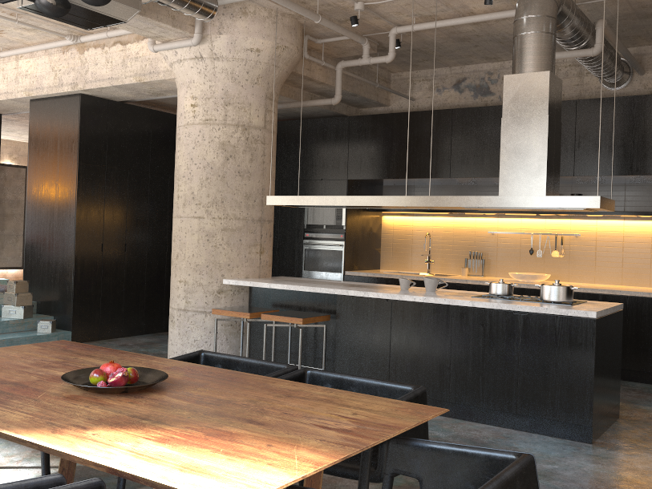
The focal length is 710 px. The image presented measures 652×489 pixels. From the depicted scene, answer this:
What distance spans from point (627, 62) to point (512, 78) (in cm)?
353

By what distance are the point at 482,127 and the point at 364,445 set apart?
6720 millimetres

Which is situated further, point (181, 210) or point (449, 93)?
point (449, 93)

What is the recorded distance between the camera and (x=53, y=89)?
335 inches

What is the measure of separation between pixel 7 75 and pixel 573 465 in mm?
8017

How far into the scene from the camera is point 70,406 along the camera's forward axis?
2.62 m

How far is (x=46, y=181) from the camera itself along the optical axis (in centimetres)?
877

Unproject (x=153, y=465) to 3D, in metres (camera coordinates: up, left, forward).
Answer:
(-0.63, 0.49, 2.02)

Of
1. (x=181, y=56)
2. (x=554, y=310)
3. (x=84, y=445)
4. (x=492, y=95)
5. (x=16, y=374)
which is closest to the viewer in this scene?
(x=84, y=445)

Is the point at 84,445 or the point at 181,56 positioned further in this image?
the point at 181,56

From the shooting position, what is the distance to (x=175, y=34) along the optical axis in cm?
682

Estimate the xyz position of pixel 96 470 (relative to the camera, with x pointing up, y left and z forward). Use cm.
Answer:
(-132, 134, 414)

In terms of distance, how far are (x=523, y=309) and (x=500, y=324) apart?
8.6 inches

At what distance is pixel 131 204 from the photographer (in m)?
9.18

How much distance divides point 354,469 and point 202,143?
471 centimetres

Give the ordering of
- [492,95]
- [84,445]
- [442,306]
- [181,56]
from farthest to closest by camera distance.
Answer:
[492,95] > [181,56] > [442,306] > [84,445]

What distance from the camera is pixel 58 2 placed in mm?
3590

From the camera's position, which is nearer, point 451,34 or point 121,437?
point 121,437

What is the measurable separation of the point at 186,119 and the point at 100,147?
1990 mm

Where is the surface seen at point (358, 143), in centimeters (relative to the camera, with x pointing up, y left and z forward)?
(133, -43, 937)

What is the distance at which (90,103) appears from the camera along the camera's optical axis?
8557mm

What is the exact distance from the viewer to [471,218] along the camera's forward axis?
378 inches

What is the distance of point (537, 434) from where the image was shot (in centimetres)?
537
